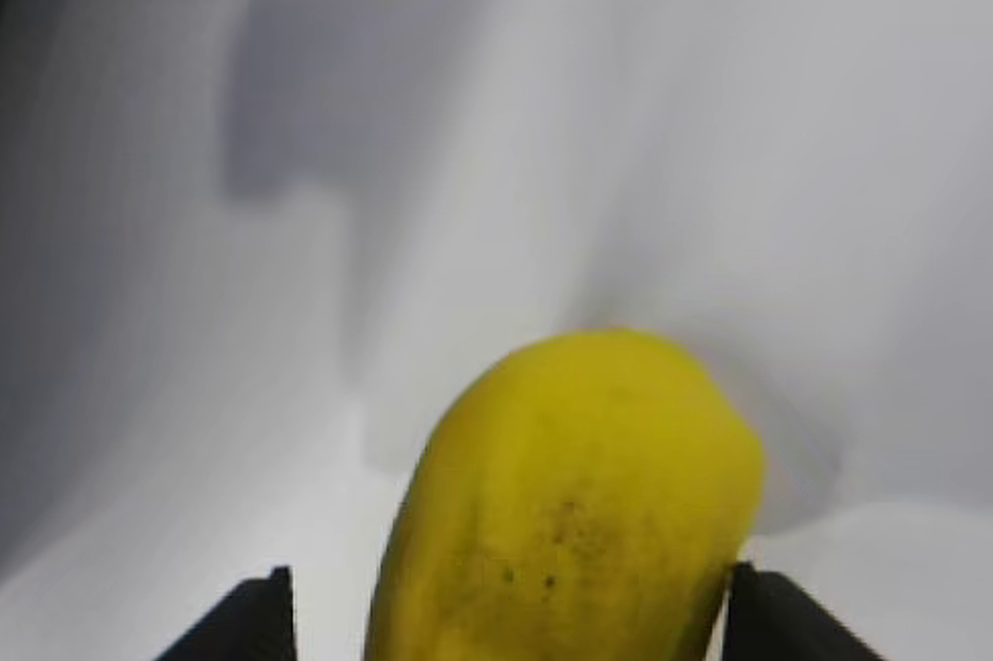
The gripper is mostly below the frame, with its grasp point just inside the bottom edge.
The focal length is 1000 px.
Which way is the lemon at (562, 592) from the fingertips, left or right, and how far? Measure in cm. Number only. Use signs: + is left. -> -0.7
